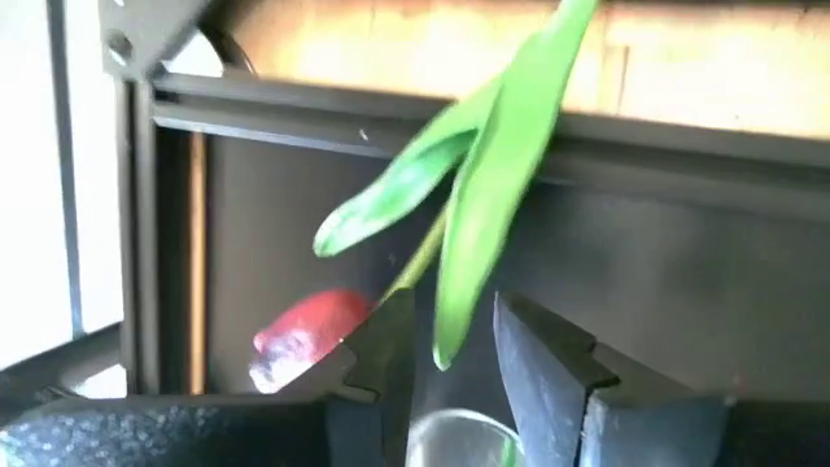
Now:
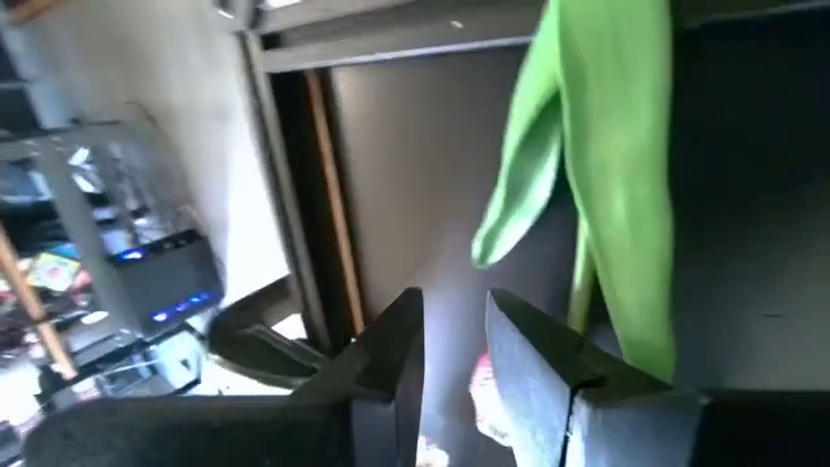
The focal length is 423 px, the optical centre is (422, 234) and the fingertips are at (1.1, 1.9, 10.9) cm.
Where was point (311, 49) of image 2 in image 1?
[216, 118]
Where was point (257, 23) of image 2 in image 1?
[155, 78]
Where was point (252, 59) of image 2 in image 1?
[137, 106]
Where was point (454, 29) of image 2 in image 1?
[360, 137]
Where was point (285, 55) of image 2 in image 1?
[183, 114]
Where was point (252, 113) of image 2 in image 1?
[124, 154]
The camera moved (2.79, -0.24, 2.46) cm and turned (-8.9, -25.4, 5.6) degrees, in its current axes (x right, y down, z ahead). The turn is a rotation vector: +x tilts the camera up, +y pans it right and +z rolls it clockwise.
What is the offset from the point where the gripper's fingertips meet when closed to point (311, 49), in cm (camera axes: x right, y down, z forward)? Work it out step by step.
In image 1: (216, 118)
Lens distortion: small
Without the rotation = (216, 118) rotated by (8.9, 25.4, -5.6) degrees = (401, 71)
Disparity in x = 401 - 311 = 90 px
Pixels from centre = 401 - 422 = -21 px
Depth = (focal length * move right - pixels from centre * move ahead) / disparity = (423 * 2.79 - (-21) * 2.46) / 90 = (1180.17 - (-51.66)) / 90 = 1231.83 / 90 = 13.7 cm
Right of the camera = (x - centre x) * depth / focal length = (311 - 422) * 13.7 / 423 = -3.6 cm
Down from the camera = (y - centre y) * depth / focal length = (49 - 234) * 13.7 / 423 = -6.0 cm
Offset = (right, down, depth) - fingertips = (-3.6, -6.0, 13.7) - (1.1, 1.9, 10.9) = (-4.7, -7.9, 2.8) cm
Would the fingertips close on that exact spot? no
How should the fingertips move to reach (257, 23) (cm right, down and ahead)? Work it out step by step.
In image 1: (155, 78)
Lens distortion: small
Without the rotation = (155, 78) rotated by (8.9, 25.4, -5.6) degrees = (348, 47)
Disparity in x = 348 - 257 = 91 px
Pixels from centre = 348 - 422 = -74 px
Depth = (focal length * move right - pixels from centre * move ahead) / disparity = (423 * 2.79 - (-74) * 2.46) / 91 = (1180.17 - (-182.04)) / 91 = 1362.21 / 91 = 15.0 cm
Right of the camera = (x - centre x) * depth / focal length = (257 - 422) * 15.0 / 423 = -5.9 cm
Down from the camera = (y - centre y) * depth / focal length = (23 - 234) * 15.0 / 423 = -7.5 cm
Offset = (right, down, depth) - fingertips = (-5.9, -7.5, 15.0) - (1.1, 1.9, 10.9) = (-7.0, -9.4, 4.1) cm
Would the fingertips close on that exact spot? no
